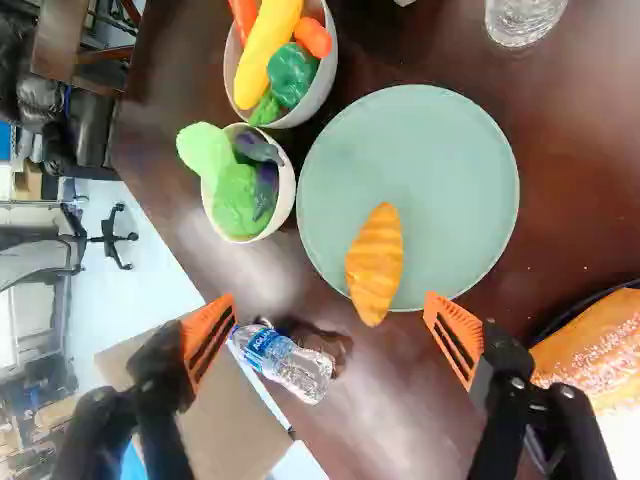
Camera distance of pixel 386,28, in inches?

roughly 10.8 in

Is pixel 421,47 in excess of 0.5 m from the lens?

no

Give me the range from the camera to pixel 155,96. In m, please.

roughly 0.534 m

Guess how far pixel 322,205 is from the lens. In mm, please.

roughly 329 mm

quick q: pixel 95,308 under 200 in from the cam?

yes

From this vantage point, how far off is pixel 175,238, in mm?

roughly 540 mm

